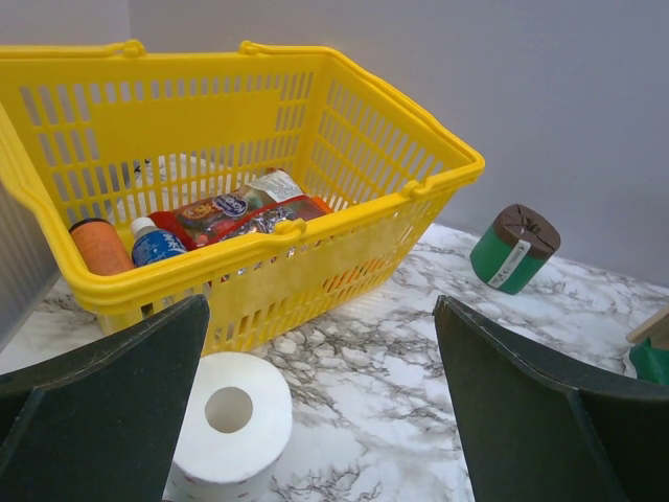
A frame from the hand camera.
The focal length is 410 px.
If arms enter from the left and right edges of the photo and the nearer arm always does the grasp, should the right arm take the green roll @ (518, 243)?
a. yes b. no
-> a
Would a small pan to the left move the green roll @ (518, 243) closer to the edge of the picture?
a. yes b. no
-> a
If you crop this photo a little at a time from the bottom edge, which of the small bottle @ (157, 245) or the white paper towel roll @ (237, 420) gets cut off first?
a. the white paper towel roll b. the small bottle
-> a
